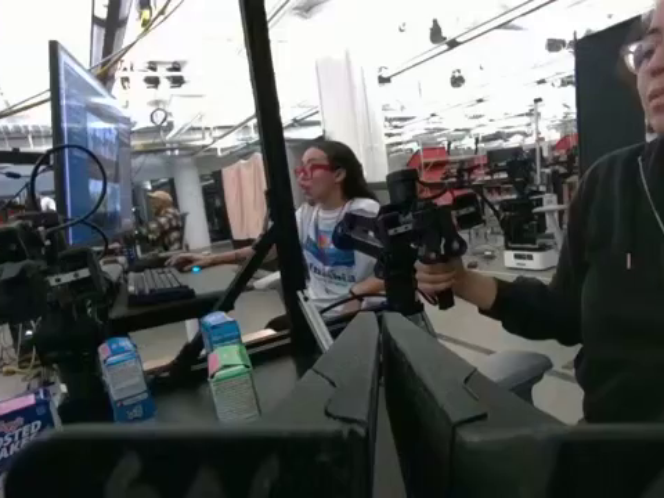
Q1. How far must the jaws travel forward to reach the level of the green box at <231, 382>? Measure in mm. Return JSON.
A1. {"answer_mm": 259}

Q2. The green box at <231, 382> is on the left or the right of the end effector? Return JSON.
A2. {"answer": "left"}

